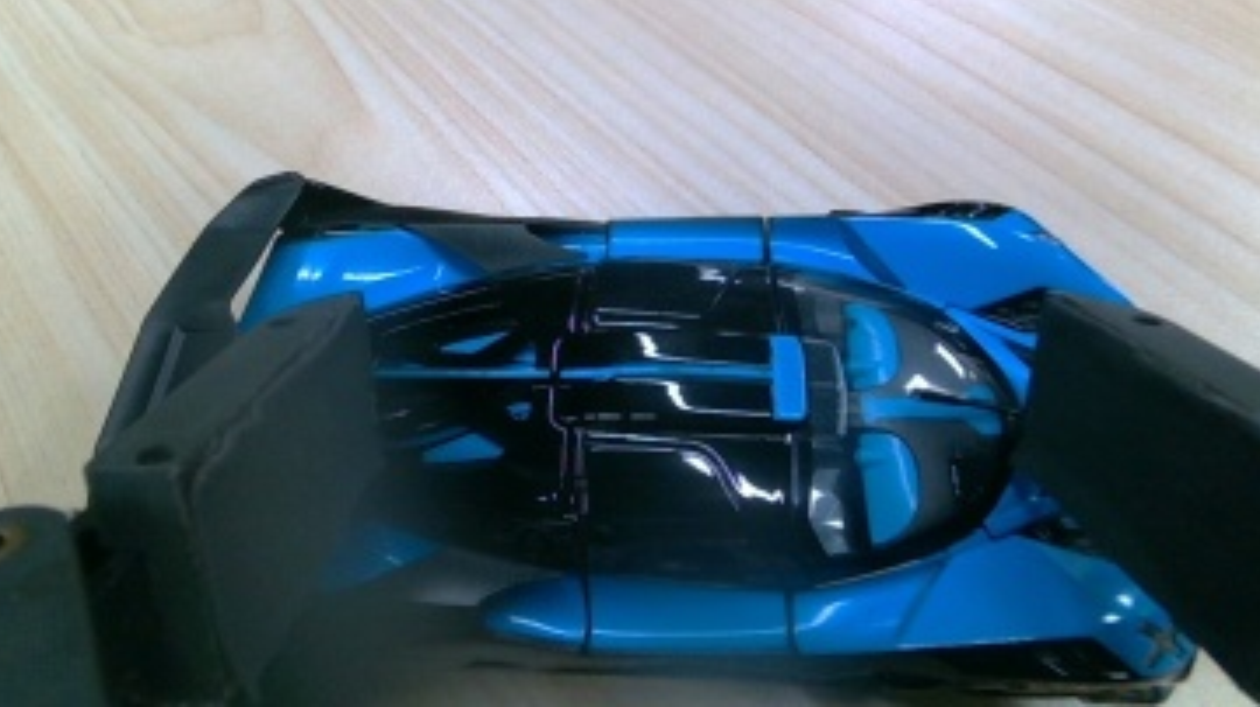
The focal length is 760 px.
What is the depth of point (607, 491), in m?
0.09
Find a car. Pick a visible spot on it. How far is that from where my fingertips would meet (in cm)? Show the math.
Where the fingertips would meet: pixel (688, 344), depth ≈ 11.2 cm
Car: pixel (705, 400), depth ≈ 9.0 cm
Forward = object depth - fingertip depth = 9.0 - 11.2 = -2.2 cm
Right of the fingertips ≈ 0.0 cm
Down from the fingertips ≈ 0.5 cm
Total distance = sqrt(forward^2 + right^2 + down^2) = sqrt((-2.2)^2 + 0.0^2 + 0.5^2) = 2.3 cm
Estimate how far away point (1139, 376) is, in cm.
7.0
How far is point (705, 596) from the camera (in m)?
0.09
